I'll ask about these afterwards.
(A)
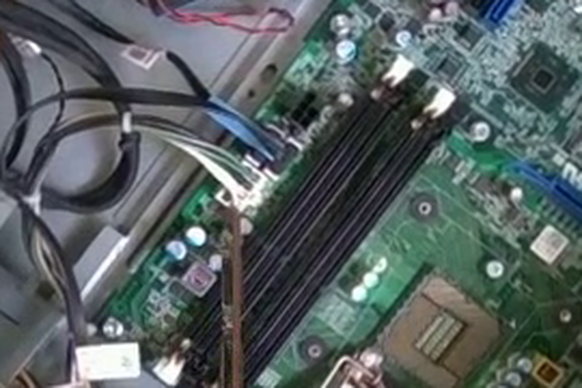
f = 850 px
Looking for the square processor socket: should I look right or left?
right
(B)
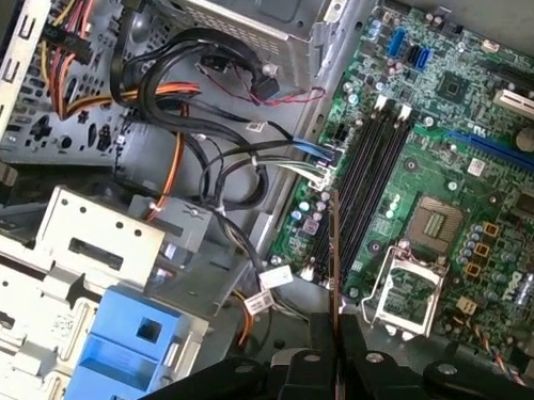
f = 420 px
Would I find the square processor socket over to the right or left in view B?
right
